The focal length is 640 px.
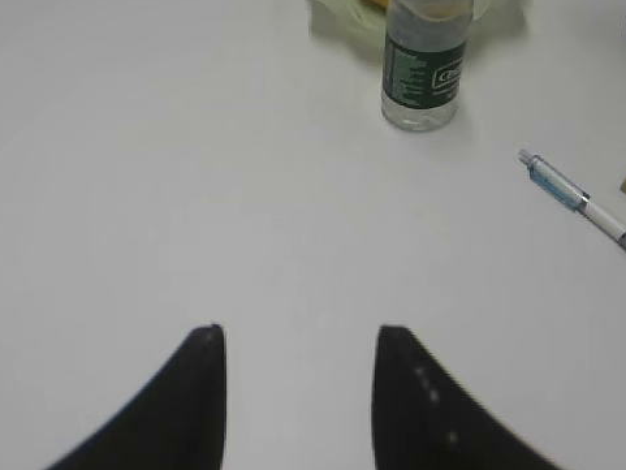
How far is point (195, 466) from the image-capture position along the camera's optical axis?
0.092 meters

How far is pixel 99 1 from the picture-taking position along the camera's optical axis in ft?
2.063

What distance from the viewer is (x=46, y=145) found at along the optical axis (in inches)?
19.77

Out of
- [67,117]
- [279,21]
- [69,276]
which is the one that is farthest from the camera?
[279,21]

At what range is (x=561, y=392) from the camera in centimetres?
37.2

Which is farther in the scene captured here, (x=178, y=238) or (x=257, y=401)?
(x=178, y=238)

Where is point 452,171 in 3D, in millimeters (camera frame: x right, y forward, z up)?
(103, 477, 47)

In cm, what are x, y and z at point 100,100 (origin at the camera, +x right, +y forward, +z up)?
(-18.1, 53.5, 11.4)

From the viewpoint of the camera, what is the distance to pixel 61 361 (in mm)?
385

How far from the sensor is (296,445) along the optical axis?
35.4 centimetres

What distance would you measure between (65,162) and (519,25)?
416mm

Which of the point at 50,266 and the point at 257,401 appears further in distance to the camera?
the point at 50,266

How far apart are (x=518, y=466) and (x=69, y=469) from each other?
0.051 m

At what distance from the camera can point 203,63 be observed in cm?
56.5

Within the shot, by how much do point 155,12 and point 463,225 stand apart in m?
0.376

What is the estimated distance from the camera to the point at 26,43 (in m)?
0.587

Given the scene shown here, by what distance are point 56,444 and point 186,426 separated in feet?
1.015

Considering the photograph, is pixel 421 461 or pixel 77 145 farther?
pixel 77 145

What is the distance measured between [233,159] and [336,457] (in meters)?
0.236

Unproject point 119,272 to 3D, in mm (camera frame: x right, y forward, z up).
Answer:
(-129, 424, -25)

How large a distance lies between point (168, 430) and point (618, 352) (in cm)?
36.4

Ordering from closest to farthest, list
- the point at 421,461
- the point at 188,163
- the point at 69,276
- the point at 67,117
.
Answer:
the point at 421,461
the point at 69,276
the point at 188,163
the point at 67,117

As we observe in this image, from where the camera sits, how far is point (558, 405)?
367mm
